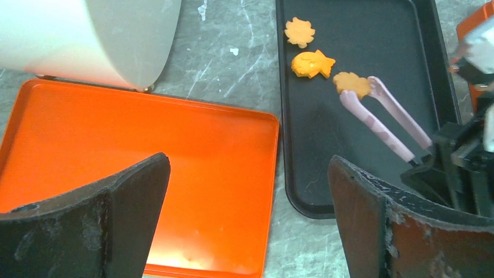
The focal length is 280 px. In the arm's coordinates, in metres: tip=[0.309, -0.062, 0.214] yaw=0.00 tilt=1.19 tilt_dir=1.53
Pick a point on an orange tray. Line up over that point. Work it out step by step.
Orange tray: pixel (94, 127)
Going straight down, the gripper lands at: (236, 188)
Error right in the picture ≈ -0.179 m
Error up in the picture ≈ 0.070 m
Picture right, in the arm's axes = (cos(yaw), sin(yaw)) = (cos(0.00), sin(0.00)) = (1.000, 0.000)
Picture up, in the arm's axes = (-sin(yaw), cos(yaw)) = (0.000, 1.000)
Move = error right × picture right + error up × picture up = -0.179 × (1.000, 0.000) + 0.070 × (0.000, 1.000) = (-0.179, 0.070) m
Target = tip + move = (0.309, -0.062) + (-0.179, 0.070) = (0.130, 0.008) m
Length of the move = √((-0.179)² + 0.070²) = 0.192 m
Lined up before the move (within 0.02 m)? 0.192 ≥ 0.02, so no
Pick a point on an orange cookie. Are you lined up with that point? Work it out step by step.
Orange cookie: pixel (300, 32)
Going straight down, the gripper lands at: (236, 188)
Error right in the picture ≈ 0.081 m
Error up in the picture ≈ 0.211 m
Picture right, in the arm's axes = (cos(yaw), sin(yaw)) = (cos(0.00), sin(0.00)) = (1.000, 0.000)
Picture up, in the arm's axes = (-sin(yaw), cos(yaw)) = (0.000, 1.000)
Move = error right × picture right + error up × picture up = 0.081 × (1.000, 0.000) + 0.211 × (0.000, 1.000) = (0.081, 0.211) m
Target = tip + move = (0.309, -0.062) + (0.081, 0.211) = (0.390, 0.149) m
Length of the move = √(0.081² + 0.211²) = 0.226 m
Lined up (within 0.02 m)? 0.226 ≥ 0.02, so no
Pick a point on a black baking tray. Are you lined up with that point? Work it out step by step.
Black baking tray: pixel (371, 15)
Going straight down, the gripper lands at: (236, 188)
Error right in the picture ≈ 0.200 m
Error up in the picture ≈ 0.262 m
Picture right, in the arm's axes = (cos(yaw), sin(yaw)) = (cos(0.00), sin(0.00)) = (1.000, 0.000)
Picture up, in the arm's axes = (-sin(yaw), cos(yaw)) = (0.000, 1.000)
Move = error right × picture right + error up × picture up = 0.200 × (1.000, 0.000) + 0.262 × (0.000, 1.000) = (0.200, 0.262) m
Target = tip + move = (0.309, -0.062) + (0.200, 0.262) = (0.509, 0.200) m
Length of the move = √(0.200² + 0.262²) = 0.330 m
Lined up (within 0.02 m)? 0.330 ≥ 0.02, so no
